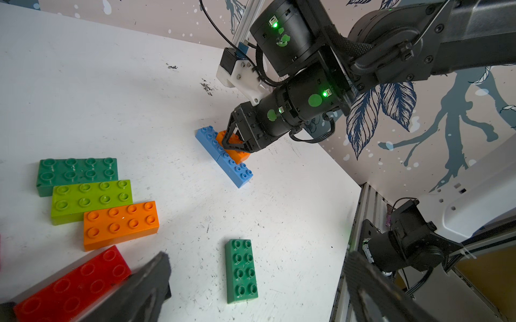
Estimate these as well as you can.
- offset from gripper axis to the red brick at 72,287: 149 mm to the left, 65 mm down
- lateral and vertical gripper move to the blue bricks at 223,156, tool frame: 60 mm to the left, 59 mm down
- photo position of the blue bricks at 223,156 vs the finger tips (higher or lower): higher
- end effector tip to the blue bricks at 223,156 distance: 246 mm
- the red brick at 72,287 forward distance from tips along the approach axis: 23 mm
